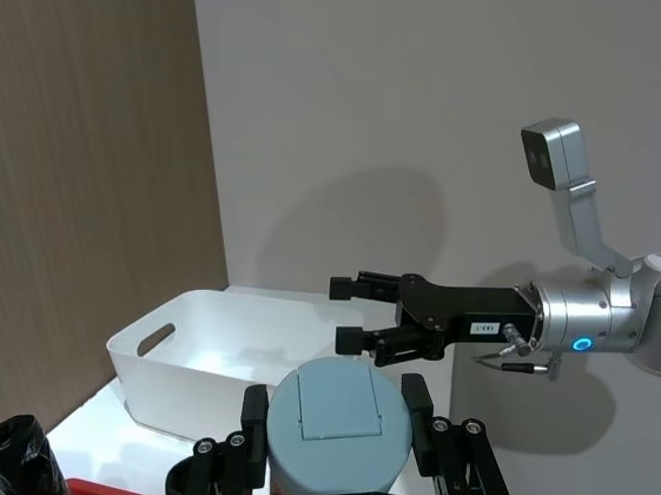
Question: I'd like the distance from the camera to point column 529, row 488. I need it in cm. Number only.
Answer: 92.4

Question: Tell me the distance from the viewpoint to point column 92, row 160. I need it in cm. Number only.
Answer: 63.4

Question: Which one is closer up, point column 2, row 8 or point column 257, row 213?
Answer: point column 2, row 8

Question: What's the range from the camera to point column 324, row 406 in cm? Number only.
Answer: 16.3

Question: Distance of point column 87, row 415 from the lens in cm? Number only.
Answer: 61.8

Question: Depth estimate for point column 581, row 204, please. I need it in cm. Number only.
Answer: 30.8

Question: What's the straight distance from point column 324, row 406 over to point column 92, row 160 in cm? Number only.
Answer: 60.1

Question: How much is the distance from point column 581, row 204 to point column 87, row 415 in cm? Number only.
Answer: 63.8

